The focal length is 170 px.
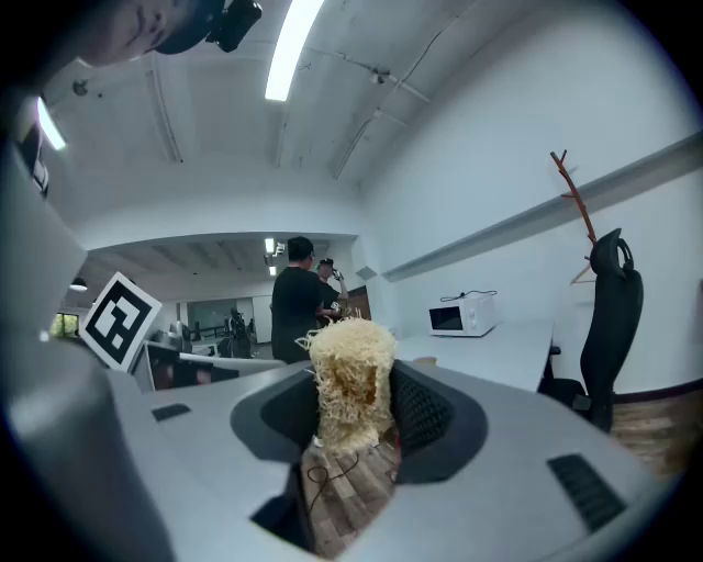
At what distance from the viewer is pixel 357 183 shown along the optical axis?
8.675 feet

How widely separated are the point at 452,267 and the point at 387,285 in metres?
1.017

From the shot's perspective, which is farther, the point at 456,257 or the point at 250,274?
the point at 250,274

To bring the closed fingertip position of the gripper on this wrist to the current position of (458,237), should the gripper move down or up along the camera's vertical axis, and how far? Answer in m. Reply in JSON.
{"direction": "up", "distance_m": 0.408}

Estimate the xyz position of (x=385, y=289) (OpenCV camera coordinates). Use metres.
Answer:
(0.409, 0.145, 2.338)

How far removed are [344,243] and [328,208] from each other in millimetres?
1221

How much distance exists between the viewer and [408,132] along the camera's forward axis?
155.4 cm

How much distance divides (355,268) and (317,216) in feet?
3.151

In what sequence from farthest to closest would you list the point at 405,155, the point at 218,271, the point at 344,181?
the point at 218,271
the point at 344,181
the point at 405,155

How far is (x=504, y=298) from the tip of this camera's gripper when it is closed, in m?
1.529

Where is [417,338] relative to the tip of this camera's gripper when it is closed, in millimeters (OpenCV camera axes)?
(497, 422, 1128)

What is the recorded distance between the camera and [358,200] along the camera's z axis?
2585 millimetres

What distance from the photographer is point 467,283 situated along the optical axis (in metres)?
1.362

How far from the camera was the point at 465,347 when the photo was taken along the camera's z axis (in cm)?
79.5

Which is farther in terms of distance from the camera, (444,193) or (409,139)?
(409,139)

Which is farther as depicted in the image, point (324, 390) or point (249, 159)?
point (249, 159)

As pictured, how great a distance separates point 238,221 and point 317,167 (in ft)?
4.941

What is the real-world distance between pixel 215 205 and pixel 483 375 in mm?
2761

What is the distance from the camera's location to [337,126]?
168.7 cm

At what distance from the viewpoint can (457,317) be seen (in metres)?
0.994

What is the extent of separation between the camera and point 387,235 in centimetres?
214.0

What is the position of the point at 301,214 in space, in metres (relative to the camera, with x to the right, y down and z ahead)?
(-0.737, -0.870, 2.091)

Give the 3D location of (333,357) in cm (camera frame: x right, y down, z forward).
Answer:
(-1.3, 4.3, 8.6)

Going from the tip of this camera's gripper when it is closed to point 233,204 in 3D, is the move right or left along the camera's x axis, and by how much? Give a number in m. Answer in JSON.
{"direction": "left", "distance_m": 1.525}

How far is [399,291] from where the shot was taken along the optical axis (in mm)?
2224

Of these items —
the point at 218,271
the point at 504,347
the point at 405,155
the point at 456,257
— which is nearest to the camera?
the point at 504,347

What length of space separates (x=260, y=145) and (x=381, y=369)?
289.6 centimetres
